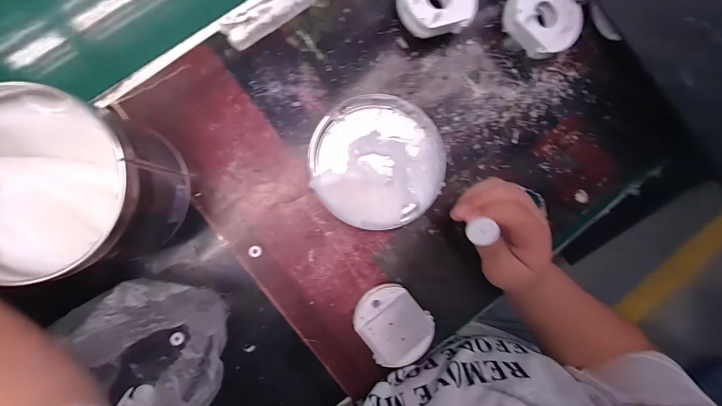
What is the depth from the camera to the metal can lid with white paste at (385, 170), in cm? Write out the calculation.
Edges: (307, 161), (446, 161)
Real size across the view ~ 13.4 cm
Size in the image = 446 - 307 = 139 px
Focal length ~ 340 px
Distance = focal length * real size / size in the image = 340 * 13.4 / 139 = 32.8 cm
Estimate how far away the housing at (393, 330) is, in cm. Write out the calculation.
Edges: (370, 289), (418, 360)
Real size across the view ~ 7.9 cm
Size in the image = sqrt((418 - 370)**2 + (360 - 289)**2) = 86 px
Distance = focal length * real size / size in the image = 340 * 7.9 / 86 = 31.2 cm
